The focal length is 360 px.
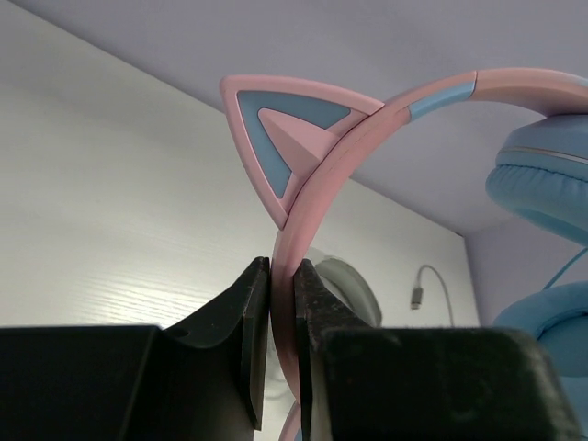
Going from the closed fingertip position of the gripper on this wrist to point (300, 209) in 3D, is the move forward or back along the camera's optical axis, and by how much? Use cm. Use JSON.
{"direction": "back", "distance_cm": 3.0}

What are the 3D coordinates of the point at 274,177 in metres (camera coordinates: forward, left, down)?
(0.119, 0.007, -0.016)

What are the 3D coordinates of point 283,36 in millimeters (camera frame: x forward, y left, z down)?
(465, 17, -246)

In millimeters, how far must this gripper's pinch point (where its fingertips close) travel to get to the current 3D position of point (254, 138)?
56

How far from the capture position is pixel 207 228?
1.586 feet

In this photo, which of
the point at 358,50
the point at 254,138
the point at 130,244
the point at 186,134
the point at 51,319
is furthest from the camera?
the point at 186,134

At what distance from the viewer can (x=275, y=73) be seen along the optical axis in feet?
1.692

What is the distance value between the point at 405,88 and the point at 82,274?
19.32 inches

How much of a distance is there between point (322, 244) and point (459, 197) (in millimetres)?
373

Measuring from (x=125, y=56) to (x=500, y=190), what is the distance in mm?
527

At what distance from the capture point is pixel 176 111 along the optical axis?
0.520 m

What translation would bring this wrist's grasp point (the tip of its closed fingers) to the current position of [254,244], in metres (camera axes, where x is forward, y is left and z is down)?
(0.372, 0.056, 0.012)

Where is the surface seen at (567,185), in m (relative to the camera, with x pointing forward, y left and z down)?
(0.119, -0.090, -0.014)

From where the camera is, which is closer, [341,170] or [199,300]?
[341,170]

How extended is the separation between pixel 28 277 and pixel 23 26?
1.012 feet

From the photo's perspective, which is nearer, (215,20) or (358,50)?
(215,20)

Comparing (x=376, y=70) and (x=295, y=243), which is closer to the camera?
(x=295, y=243)

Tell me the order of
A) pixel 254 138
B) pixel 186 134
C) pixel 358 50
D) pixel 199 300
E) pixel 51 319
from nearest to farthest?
pixel 254 138
pixel 51 319
pixel 199 300
pixel 358 50
pixel 186 134

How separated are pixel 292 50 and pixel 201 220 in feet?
0.853

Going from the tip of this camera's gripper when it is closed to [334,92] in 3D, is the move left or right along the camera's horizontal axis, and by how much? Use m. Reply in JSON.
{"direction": "right", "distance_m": 0.018}

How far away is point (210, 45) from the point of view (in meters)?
0.479

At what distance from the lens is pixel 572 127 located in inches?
4.69

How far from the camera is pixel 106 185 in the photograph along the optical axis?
42.1 centimetres

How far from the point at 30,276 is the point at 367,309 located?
42.3 cm

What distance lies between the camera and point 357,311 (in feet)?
1.889

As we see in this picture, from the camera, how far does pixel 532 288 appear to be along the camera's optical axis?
78.0 centimetres

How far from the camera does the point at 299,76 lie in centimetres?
52.0
